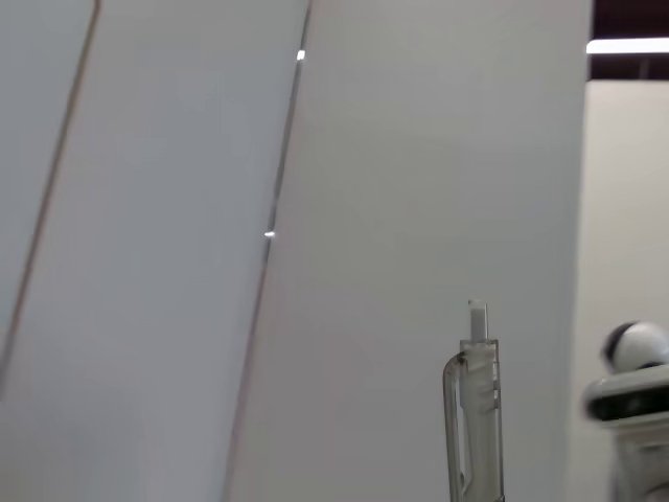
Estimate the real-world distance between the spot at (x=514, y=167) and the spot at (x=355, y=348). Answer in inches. approximately 11.7 in
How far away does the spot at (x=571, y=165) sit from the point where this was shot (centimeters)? approximately 77.1 cm
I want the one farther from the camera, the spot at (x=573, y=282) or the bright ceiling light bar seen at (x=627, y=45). the bright ceiling light bar seen at (x=627, y=45)
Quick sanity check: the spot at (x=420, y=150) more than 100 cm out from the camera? no
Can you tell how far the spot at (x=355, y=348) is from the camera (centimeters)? approximately 78.0 cm
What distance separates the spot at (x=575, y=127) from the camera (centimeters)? approximately 78.2 cm
